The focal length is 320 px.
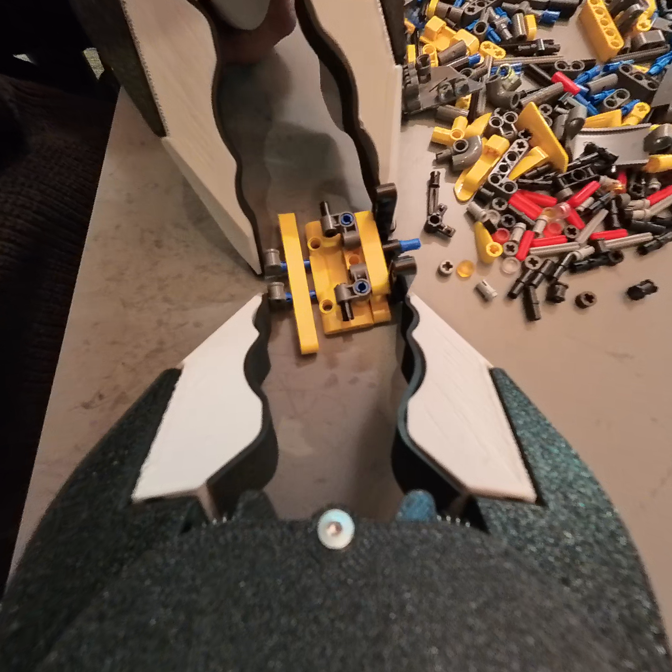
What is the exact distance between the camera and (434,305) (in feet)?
0.503

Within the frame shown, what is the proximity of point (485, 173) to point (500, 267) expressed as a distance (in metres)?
0.048

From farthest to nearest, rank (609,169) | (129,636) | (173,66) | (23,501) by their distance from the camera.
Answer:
(23,501)
(609,169)
(173,66)
(129,636)

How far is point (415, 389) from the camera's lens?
95 mm

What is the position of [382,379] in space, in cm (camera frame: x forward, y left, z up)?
(14.8, -2.2, -2.0)

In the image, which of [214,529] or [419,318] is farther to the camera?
[419,318]

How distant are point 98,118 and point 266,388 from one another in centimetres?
20.1

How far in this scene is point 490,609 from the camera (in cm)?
4.4

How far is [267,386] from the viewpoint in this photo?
151 millimetres

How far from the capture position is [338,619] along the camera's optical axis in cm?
4.4

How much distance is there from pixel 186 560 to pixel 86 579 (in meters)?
0.017

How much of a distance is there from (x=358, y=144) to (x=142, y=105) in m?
0.080

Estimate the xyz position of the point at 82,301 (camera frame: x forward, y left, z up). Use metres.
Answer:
(0.163, 0.127, 0.018)

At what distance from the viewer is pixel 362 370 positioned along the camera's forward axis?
14.9 centimetres

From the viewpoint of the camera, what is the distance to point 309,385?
0.150m

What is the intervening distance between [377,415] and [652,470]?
0.386 feet

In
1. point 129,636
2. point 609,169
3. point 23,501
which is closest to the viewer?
point 129,636

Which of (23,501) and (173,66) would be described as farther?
(23,501)

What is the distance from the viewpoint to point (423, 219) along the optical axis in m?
0.162

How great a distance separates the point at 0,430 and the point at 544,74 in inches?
12.96

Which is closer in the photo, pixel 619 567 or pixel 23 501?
pixel 619 567

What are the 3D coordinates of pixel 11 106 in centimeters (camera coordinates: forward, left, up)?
(15.6, 15.7, 11.2)

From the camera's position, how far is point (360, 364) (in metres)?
0.150
